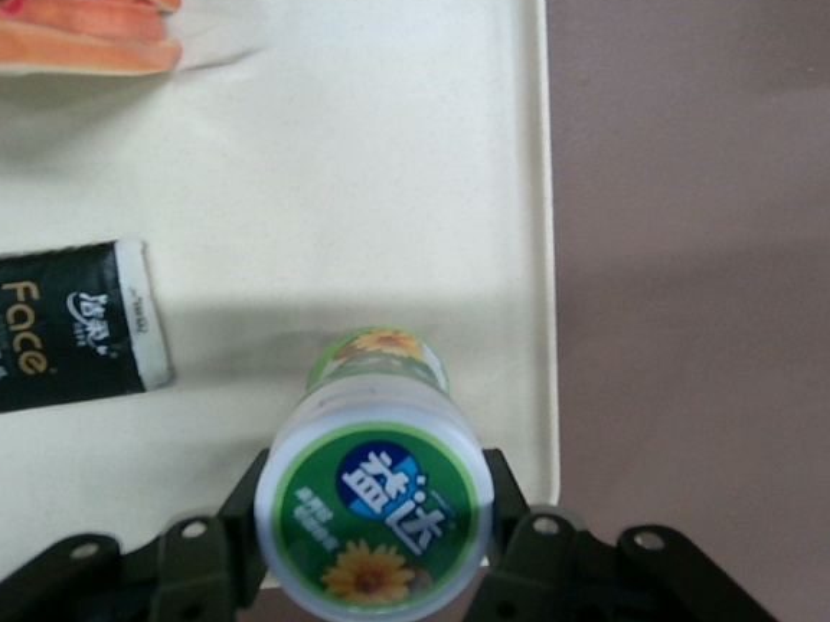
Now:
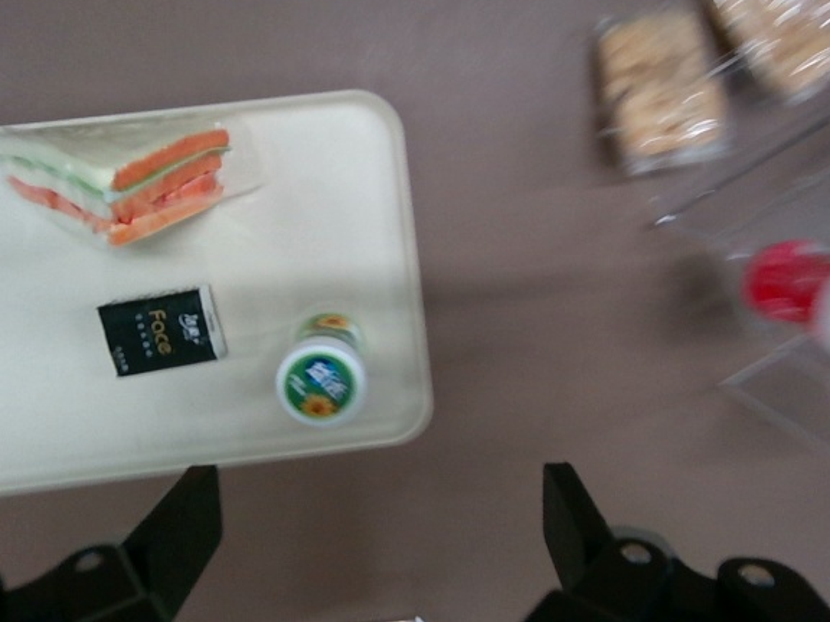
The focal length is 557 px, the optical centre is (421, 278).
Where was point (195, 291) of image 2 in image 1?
[106, 246]
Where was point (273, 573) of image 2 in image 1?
out of view
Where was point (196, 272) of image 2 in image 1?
[120, 215]
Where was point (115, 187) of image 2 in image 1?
out of view
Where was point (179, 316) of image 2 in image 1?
[68, 296]
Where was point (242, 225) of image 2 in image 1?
[216, 126]
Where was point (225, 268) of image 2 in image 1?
[177, 211]
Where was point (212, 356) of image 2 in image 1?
[136, 383]
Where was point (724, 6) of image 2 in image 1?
out of view
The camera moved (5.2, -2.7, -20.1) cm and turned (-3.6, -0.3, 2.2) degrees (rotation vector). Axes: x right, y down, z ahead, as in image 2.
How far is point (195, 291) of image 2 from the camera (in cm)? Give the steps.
Match in image 1: (106, 246)
Lens distortion: small
Corrected for the turn = (106, 246) rotated by (3.6, 0.3, -2.2) degrees = (107, 223)
Parallax in x = 107 − 195 = -88 px
Pixels from centre = 107 − 421 = -314 px
Depth = (focal length × move right − pixels from centre × move ahead) / parallax = (557 × 5.2 − (-314) × (-20.1)) / (-88) = (2896.4 − 6311.4) / (-88) = -3415 / (-88) = 38.8 cm
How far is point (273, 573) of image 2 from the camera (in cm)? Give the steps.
Match in image 1: out of view, so can't triangulate
Depth ≈ 46.4 cm
